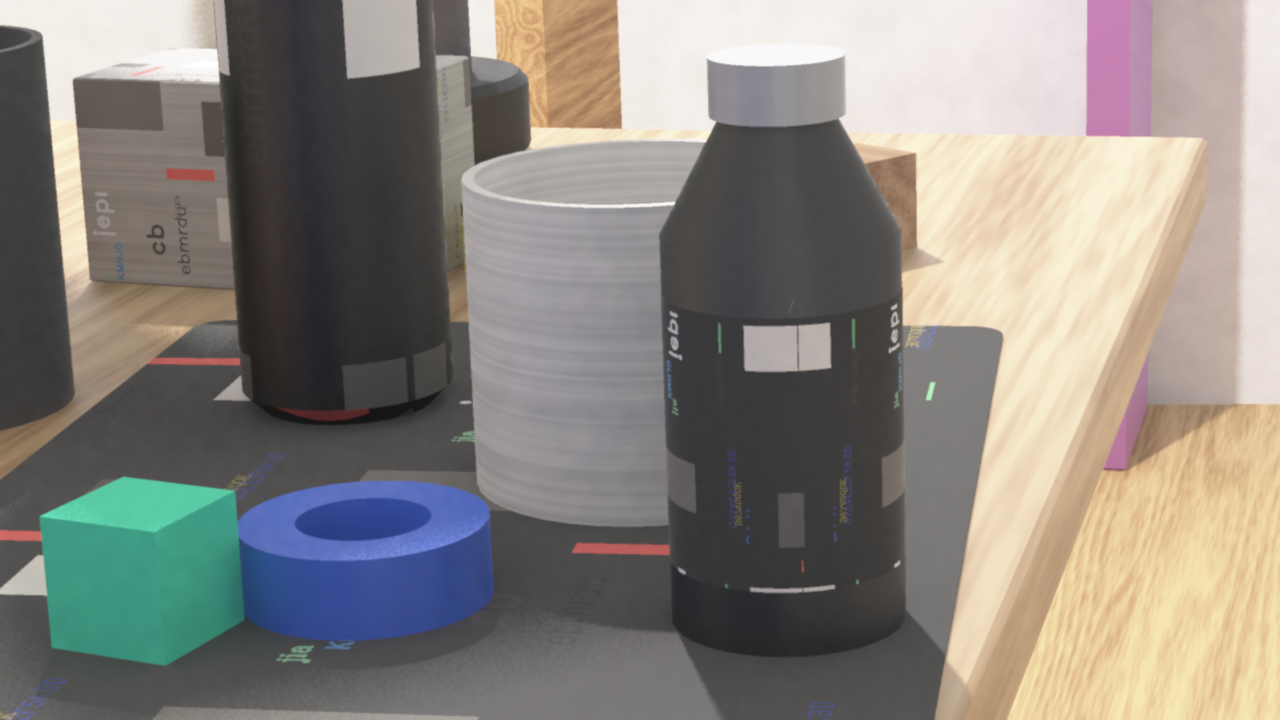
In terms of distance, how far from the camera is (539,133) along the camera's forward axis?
124.6 cm

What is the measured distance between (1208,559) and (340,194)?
233.8 centimetres

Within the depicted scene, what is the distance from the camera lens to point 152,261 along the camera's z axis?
98.6 cm

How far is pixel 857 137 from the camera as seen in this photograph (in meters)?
1.210

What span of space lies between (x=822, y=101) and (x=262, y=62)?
22.8 centimetres

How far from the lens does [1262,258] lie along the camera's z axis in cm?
351.3

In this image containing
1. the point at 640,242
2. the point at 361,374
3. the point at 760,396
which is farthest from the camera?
the point at 361,374

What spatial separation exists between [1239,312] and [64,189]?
2.569 meters

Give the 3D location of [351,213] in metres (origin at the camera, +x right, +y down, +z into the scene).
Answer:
(-0.080, -0.041, 0.786)

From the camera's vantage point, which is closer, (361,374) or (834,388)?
(834,388)

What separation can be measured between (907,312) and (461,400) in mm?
166

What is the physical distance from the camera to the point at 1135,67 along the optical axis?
10.669 feet

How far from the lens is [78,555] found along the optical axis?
2.068 ft

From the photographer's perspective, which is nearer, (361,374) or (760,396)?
(760,396)

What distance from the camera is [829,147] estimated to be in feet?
1.984

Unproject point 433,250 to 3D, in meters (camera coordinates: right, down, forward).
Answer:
(-0.059, -0.031, 0.807)

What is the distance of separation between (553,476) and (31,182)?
20.1 cm

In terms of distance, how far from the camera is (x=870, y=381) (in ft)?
2.000

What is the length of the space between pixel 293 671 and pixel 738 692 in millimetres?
99

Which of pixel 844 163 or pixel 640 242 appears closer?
pixel 844 163

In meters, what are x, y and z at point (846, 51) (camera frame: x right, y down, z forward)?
(0.255, -0.381, 3.498)

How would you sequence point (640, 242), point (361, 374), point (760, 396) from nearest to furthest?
point (760, 396) → point (640, 242) → point (361, 374)

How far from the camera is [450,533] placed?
2.131ft
